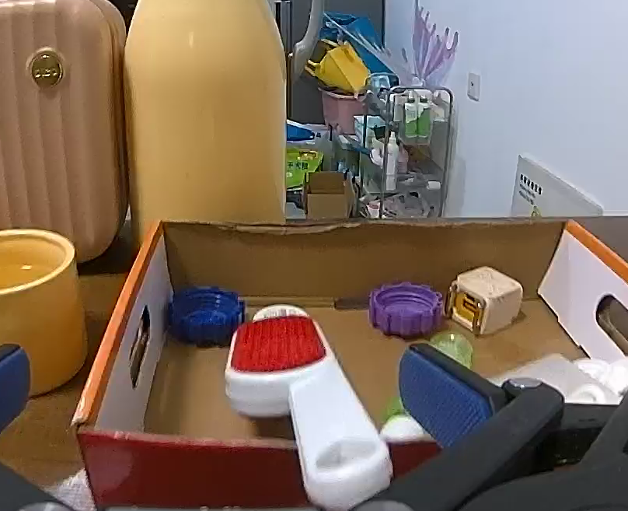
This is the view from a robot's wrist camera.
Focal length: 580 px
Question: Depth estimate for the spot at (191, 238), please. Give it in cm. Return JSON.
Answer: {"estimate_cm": 41.6}

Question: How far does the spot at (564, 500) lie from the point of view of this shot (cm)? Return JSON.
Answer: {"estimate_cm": 6.5}

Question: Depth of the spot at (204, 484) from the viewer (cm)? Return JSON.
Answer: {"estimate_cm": 22.1}

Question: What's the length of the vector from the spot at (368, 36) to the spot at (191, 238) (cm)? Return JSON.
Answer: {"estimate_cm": 232.4}

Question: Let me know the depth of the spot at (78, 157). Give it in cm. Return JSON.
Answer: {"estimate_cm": 42.6}

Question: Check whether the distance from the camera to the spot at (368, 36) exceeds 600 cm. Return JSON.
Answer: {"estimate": false}

